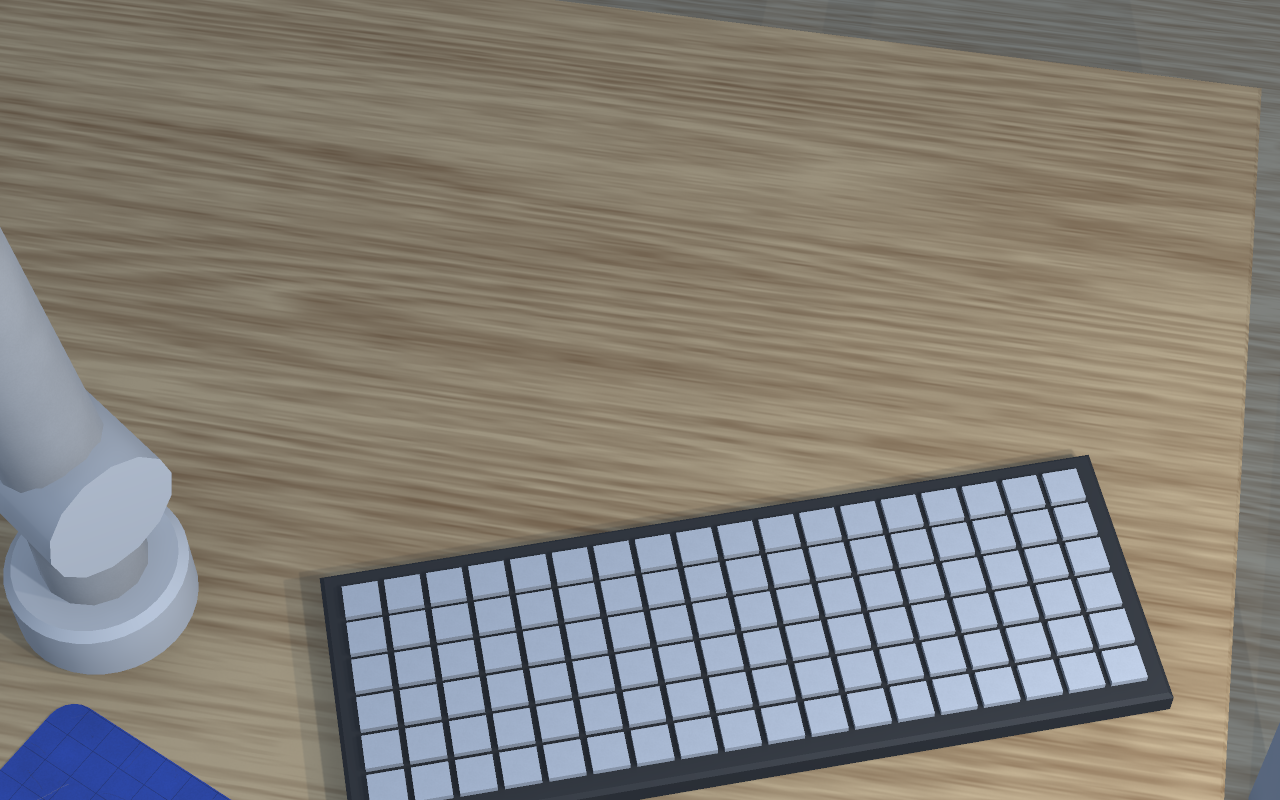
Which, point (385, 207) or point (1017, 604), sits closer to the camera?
point (1017, 604)

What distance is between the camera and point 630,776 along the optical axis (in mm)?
1050

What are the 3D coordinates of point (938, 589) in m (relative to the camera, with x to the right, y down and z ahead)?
(0.133, 0.084, 1.099)

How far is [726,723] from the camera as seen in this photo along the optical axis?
1.061m

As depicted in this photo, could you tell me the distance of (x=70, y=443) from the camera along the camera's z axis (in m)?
0.987

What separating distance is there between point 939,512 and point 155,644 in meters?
0.356

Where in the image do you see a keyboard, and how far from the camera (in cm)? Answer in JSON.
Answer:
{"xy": [742, 643], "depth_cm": 108.7}

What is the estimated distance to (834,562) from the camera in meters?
1.107

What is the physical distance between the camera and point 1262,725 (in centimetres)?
196.7

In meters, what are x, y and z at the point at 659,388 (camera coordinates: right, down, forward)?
(0.009, -0.006, 1.186)

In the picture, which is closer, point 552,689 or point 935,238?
point 552,689

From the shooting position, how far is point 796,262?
123.0 centimetres

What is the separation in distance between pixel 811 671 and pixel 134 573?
298mm

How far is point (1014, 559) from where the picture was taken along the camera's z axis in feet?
3.633

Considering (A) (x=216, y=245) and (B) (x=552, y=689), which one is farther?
(A) (x=216, y=245)

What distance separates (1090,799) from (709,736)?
0.165 m

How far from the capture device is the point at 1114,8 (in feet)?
7.969

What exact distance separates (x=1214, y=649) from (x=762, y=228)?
1.023 feet
